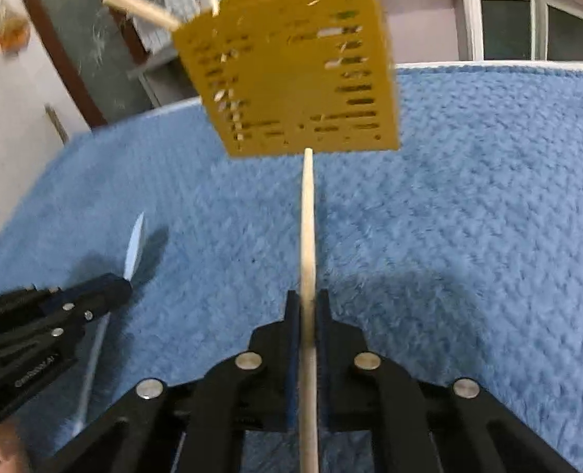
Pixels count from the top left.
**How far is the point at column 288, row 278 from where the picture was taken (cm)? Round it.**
19 cm.

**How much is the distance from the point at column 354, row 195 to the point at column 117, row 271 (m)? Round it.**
0.20 m.

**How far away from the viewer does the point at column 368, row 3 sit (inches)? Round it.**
6 in.

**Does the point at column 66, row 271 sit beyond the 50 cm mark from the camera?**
No.

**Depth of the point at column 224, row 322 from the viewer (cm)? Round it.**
18 cm.

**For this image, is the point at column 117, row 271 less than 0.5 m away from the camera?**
Yes.

